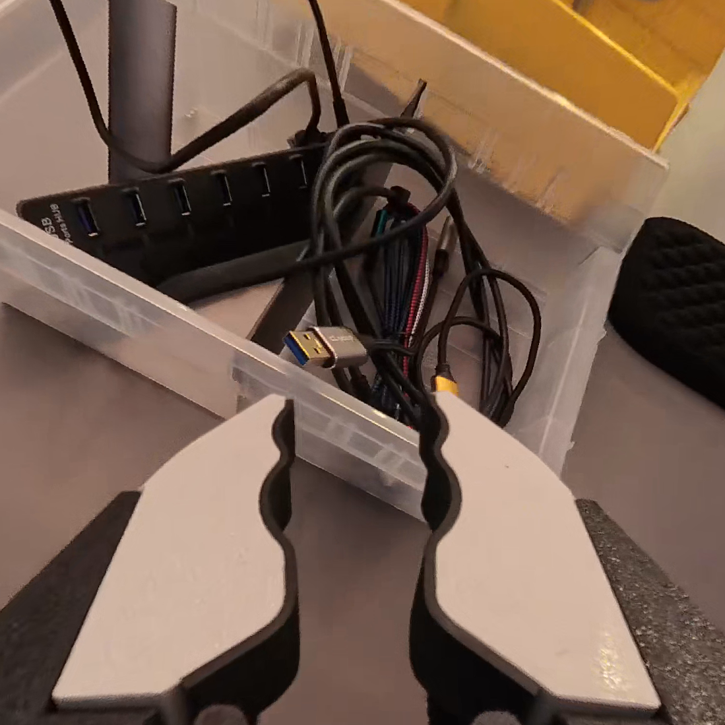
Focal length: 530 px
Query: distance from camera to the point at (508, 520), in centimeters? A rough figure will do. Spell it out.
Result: Nine centimetres
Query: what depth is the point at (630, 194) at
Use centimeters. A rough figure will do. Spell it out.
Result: Thirty centimetres
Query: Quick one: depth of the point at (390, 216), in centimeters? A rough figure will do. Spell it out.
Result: Thirty-four centimetres
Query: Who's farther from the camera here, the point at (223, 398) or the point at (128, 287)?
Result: The point at (223, 398)
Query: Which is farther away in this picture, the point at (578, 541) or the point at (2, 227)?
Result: The point at (2, 227)
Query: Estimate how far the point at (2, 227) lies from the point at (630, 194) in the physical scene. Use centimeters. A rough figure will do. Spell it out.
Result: Twenty-nine centimetres
